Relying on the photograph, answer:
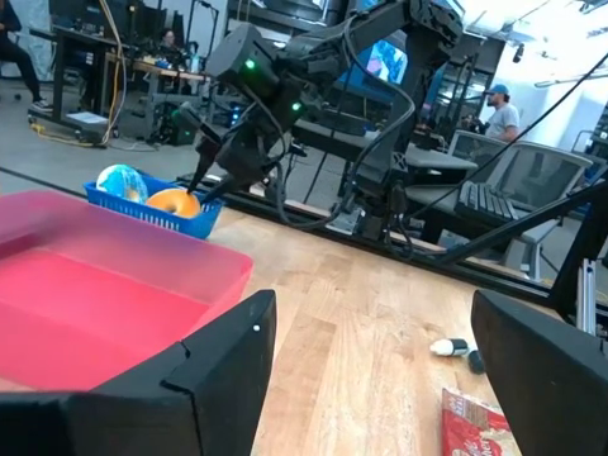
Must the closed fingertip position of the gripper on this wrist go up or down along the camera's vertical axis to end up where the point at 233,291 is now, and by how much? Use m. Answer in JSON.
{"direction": "down", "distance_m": 0.040}

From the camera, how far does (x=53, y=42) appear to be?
4.00m

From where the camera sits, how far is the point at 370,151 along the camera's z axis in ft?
2.32

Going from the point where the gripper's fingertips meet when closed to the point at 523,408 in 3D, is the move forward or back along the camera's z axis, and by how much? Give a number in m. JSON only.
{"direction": "back", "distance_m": 0.028}

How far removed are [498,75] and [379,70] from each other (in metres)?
3.15

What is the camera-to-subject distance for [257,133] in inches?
20.55

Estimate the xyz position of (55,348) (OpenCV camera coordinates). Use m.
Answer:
(-0.162, 0.079, 0.278)

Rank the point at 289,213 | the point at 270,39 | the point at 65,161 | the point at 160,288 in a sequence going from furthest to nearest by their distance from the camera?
the point at 65,161
the point at 289,213
the point at 270,39
the point at 160,288

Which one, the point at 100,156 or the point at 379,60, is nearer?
the point at 379,60

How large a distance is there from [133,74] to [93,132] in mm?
713

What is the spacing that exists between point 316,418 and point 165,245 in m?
0.24

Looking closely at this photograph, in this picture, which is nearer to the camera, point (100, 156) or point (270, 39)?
point (270, 39)

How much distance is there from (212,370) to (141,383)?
1.1 centimetres

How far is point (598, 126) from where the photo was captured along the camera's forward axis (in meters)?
3.31

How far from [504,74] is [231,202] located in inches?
150.41

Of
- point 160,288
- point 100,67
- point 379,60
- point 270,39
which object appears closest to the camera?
point 160,288

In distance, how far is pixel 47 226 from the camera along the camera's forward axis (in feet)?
1.52

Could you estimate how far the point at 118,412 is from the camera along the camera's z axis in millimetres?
45

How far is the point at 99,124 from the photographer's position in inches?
161.74

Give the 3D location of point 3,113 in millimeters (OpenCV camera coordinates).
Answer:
(-2975, -1137, 4293)

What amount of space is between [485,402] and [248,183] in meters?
0.36

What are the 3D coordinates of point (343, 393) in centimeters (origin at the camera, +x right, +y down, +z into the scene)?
(3.6, 14.9, 36.7)

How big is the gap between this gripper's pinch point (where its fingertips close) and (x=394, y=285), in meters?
0.53

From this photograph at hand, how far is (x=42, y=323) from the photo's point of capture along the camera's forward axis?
27.0cm

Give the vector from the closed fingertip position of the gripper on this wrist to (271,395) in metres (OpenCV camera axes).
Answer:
(-0.045, 0.120, 0.236)

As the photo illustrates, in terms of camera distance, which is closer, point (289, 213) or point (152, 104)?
point (289, 213)

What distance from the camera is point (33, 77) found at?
4.13 meters
